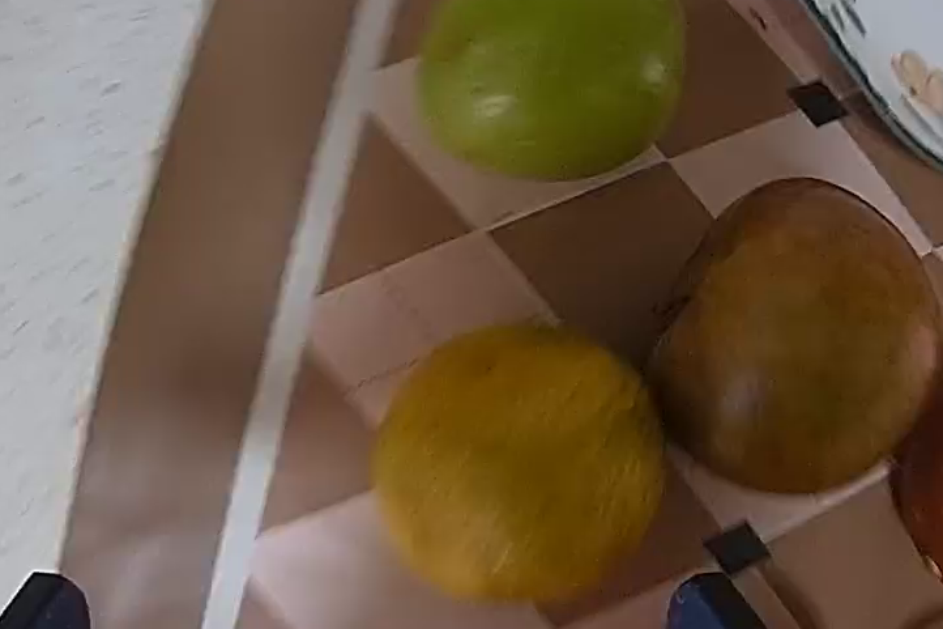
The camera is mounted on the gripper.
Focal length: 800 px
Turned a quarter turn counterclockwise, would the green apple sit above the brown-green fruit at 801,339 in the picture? no
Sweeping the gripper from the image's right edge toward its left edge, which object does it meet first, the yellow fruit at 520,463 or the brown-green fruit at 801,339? the brown-green fruit
